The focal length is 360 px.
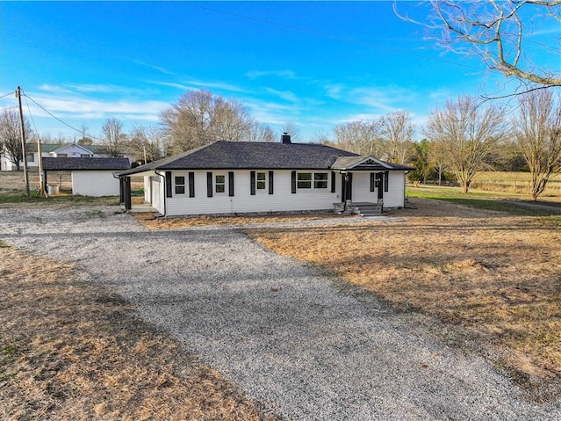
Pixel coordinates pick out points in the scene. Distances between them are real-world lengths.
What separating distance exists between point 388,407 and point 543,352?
2591mm

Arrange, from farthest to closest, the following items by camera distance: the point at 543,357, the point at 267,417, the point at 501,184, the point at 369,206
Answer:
the point at 501,184
the point at 369,206
the point at 543,357
the point at 267,417

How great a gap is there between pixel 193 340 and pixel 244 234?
8053mm

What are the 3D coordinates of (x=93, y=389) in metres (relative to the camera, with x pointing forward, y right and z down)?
(3.67, -1.92, 1.84)

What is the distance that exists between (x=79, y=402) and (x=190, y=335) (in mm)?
1719

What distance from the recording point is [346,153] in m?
21.2

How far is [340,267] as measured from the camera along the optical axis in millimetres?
8642

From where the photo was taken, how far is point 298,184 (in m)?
18.4

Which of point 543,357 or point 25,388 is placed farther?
point 543,357

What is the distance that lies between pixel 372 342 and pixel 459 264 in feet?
16.3

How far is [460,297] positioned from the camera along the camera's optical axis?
6606mm

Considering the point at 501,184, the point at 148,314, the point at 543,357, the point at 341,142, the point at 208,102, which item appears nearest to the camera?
the point at 543,357

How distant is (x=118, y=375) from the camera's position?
395 centimetres

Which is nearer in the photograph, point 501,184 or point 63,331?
point 63,331

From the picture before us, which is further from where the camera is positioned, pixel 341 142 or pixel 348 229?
pixel 341 142

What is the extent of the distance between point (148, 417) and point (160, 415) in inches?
3.9

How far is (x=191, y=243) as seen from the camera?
11208mm

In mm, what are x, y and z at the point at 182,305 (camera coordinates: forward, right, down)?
(6174, -1697, 1636)

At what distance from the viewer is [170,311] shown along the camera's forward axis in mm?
5896

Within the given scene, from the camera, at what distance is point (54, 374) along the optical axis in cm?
393

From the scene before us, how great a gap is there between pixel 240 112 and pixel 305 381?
46.7m

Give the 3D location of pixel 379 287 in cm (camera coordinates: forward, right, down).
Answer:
(721, 200, 156)

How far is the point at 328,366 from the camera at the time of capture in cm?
421
